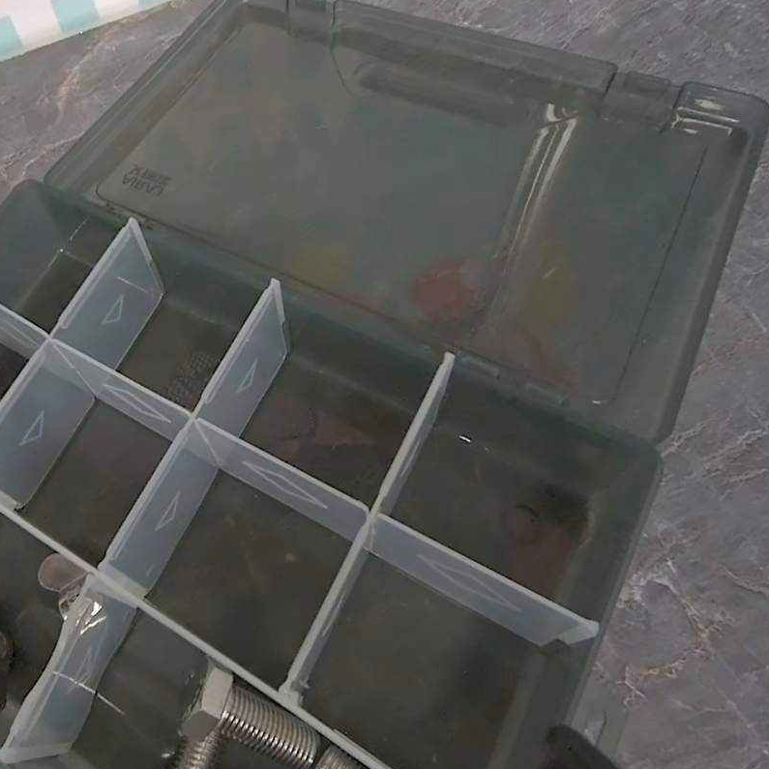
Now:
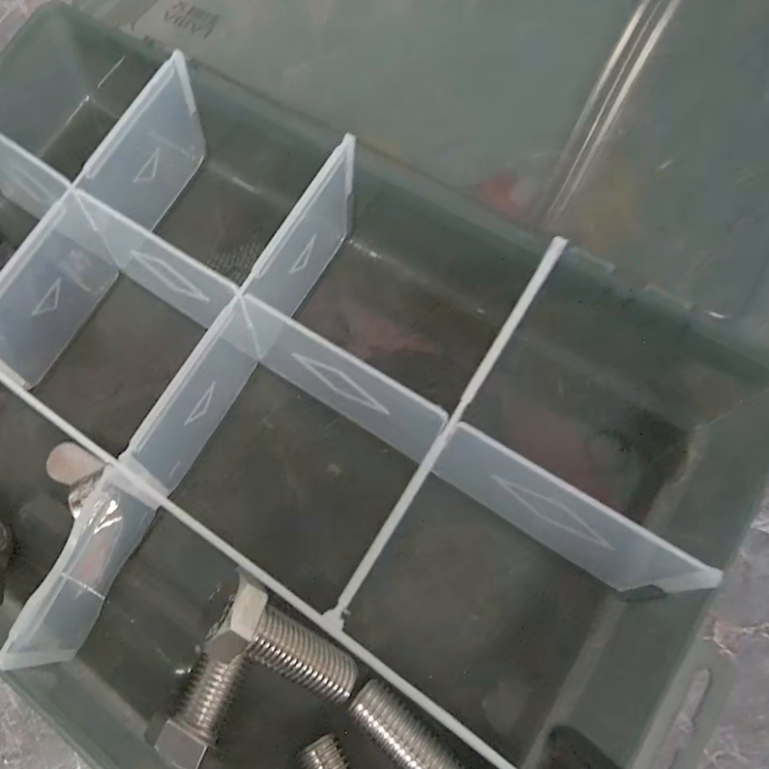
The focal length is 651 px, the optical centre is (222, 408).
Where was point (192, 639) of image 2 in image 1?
[174, 724]
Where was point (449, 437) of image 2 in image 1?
[373, 527]
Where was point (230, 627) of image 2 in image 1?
[201, 708]
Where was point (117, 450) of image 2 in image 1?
[96, 559]
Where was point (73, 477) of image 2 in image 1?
[61, 585]
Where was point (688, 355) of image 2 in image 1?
[570, 438]
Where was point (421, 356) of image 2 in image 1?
[360, 449]
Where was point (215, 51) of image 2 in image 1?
[167, 206]
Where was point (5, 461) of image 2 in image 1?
[1, 575]
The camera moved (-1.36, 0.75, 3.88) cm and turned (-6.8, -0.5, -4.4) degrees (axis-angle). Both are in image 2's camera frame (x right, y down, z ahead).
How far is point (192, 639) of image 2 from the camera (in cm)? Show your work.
Same point in image 1: (174, 724)
Lens distortion: small, but non-square pixels can throw off triangulation
Estimated depth ≈ 22.5 cm
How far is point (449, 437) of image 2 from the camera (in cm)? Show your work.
Same point in image 1: (373, 527)
Lens distortion: small
Corrected for the turn = (373, 527) rotated by (6.8, 0.5, 4.4) degrees = (370, 460)
Shift in x = 370 − 449 = -79 px
Pixels from centre = 370 − 222 = 148 px
Depth = (focal length × move right − pixels from centre × move ahead) ÷ shift = (651 × (-1.36) − 148 × 3.88) ÷ (-79) = (-885.36 − 574.24) ÷ (-79) = -1459.6 ÷ (-79) = 18.5 cm
